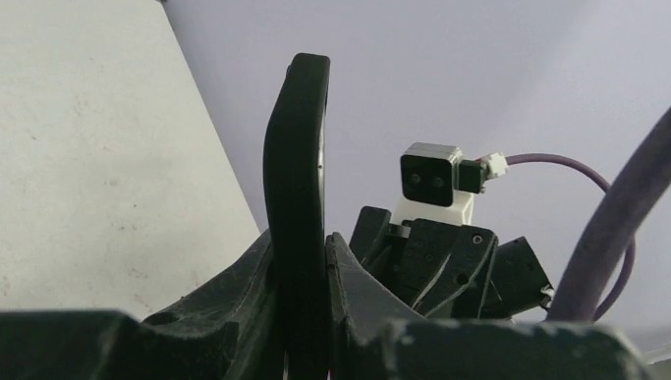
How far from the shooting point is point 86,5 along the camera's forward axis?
1.833 feet

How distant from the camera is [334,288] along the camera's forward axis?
0.306ft

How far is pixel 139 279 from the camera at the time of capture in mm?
454

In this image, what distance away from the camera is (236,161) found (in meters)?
0.847

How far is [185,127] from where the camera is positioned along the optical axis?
686 mm

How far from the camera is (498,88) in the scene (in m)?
0.765

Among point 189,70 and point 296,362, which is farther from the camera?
point 189,70

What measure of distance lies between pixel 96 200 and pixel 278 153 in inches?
16.77

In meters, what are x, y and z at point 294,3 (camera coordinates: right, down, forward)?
(-0.079, -0.355, 0.805)

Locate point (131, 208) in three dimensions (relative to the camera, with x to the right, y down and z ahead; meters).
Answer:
(-0.238, 0.022, 0.485)

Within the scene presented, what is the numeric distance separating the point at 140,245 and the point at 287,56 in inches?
19.07

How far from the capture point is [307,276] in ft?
0.313

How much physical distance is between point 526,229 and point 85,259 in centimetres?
70.7

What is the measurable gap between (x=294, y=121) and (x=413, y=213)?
0.249m

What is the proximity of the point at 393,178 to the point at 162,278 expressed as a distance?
461 millimetres

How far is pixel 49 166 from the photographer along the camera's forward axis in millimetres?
397

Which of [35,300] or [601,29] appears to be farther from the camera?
[601,29]

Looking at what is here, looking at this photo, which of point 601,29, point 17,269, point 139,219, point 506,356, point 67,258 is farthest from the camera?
point 601,29

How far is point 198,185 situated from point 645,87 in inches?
30.06

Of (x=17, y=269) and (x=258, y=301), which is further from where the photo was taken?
(x=17, y=269)

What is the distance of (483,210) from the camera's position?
79.4 cm

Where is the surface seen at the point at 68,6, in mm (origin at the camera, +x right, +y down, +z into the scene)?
(-338, -232, 519)

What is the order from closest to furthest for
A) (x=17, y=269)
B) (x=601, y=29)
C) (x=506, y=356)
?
(x=506, y=356), (x=17, y=269), (x=601, y=29)
